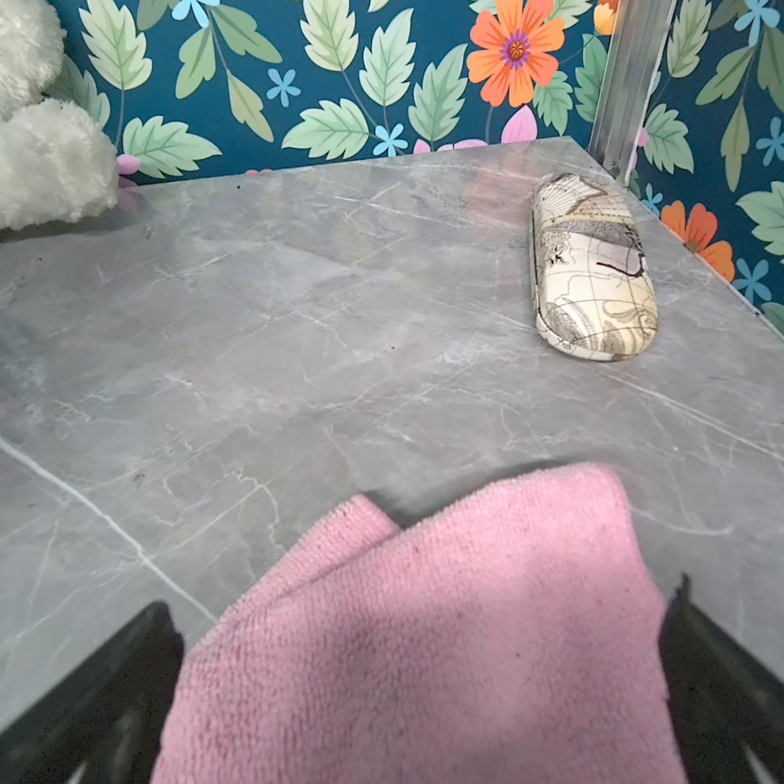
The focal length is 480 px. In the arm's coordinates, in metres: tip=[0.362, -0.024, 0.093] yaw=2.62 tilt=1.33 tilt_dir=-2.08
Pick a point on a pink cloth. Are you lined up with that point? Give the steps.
Pink cloth: pixel (435, 658)
Going straight down, the gripper lands at: (410, 713)
Gap right in the picture ≈ 0.008 m
Gap up in the picture ≈ 0.013 m
Picture right, in the arm's axes = (cos(yaw), sin(yaw)) = (cos(2.62), sin(2.62)) = (-0.867, 0.498)
Picture up, in the arm's axes = (-sin(yaw), cos(yaw)) = (-0.498, -0.867)
Move = gap right * picture right + gap up * picture up = 0.008 * (-0.867, 0.498) + 0.013 * (-0.498, -0.867) = (-0.013, -0.007) m
New position = tip + move = (0.362, -0.024) + (-0.013, -0.007) = (0.349, -0.031) m
Length of the move = sqrt((-0.013)^2 + (-0.007)^2) = 0.015 m
Lined up (within 0.02 m)? 0.015 < 0.02, so yes
